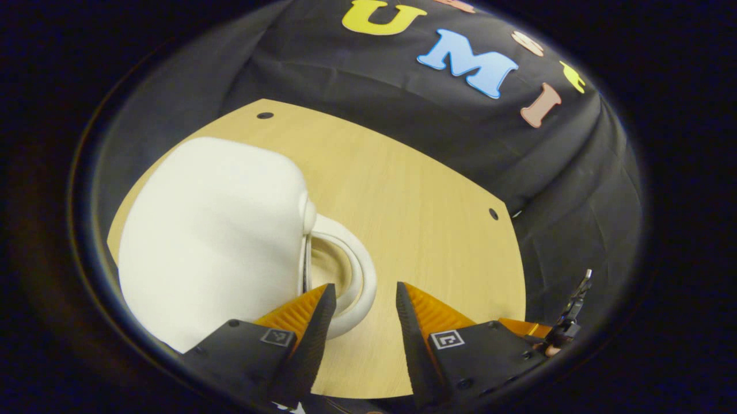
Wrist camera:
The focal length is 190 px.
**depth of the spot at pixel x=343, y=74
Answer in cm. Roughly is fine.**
Maybe 65 cm.

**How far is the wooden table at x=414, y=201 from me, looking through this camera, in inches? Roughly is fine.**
That's 20 in.

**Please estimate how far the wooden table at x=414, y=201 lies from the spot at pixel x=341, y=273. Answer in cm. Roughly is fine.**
I get 31 cm.

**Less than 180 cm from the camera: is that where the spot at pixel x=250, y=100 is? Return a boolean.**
true

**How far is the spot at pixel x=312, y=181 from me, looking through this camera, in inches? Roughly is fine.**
I'd estimate 17 in.

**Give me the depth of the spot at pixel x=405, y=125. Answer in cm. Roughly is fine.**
I'd say 81 cm.

